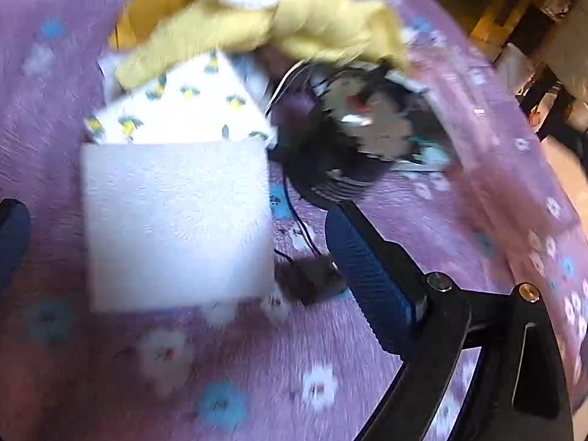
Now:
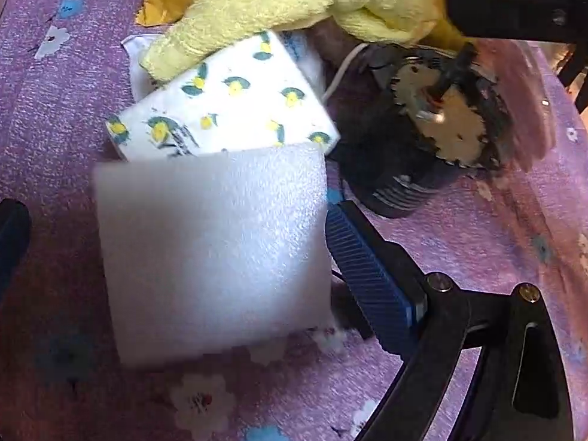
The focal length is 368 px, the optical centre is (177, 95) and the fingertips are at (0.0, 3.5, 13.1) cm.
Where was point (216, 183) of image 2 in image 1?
[171, 166]
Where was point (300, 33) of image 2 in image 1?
[249, 55]
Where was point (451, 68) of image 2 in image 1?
[372, 80]
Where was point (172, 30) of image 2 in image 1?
[138, 50]
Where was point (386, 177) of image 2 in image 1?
[320, 172]
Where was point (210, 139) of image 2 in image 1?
[168, 134]
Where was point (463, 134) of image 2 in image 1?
[390, 134]
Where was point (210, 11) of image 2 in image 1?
[170, 34]
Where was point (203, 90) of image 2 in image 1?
[162, 96]
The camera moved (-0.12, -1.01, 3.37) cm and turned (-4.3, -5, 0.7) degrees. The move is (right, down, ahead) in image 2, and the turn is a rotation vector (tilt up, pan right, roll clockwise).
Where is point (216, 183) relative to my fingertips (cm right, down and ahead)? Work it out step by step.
Match in image 1: (171, 166)
Lens distortion: small
Corrected for the turn = (171, 166) rotated by (4.3, 5, -0.7) degrees = (204, 138)
Parallax in y = 138 - 183 = -45 px
Pixels from centre = 138 - 95 = 43 px
Depth = (focal length * move down - pixels from centre * move ahead) / parallax = (368 * (-1.01) - 43 * 3.37) / (-45) = (-371.68 - 144.91) / (-45) = -516.59 / (-45) = 11.5 cm
Right of the camera = (x - centre x) * depth / focal length = (216 - 177) * 11.5 / 368 = 1.2 cm
Down from the camera = (y - centre y) * depth / focal length = (183 - 95) * 11.5 / 368 = 2.8 cm
Offset = (right, down, depth) - fingertips = (1.2, 2.8, 11.5) - (0.0, 3.5, 13.1) = (1.2, -0.7, -1.6) cm
If I closed now, would that point be between the fingertips? maybe
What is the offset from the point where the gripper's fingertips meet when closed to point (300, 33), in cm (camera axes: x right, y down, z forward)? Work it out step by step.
Match in image 1: (249, 55)
Lens distortion: too large to triangulate
Depth: about 18.6 cm
Right of the camera: about 6.5 cm
Down from the camera: about -3.3 cm
Offset = (right, down, depth) - fingertips = (6.5, -3.3, 18.6) - (0.0, 3.5, 13.1) = (6.5, -6.8, 5.5) cm
If I closed now, would that point be between the fingertips? no
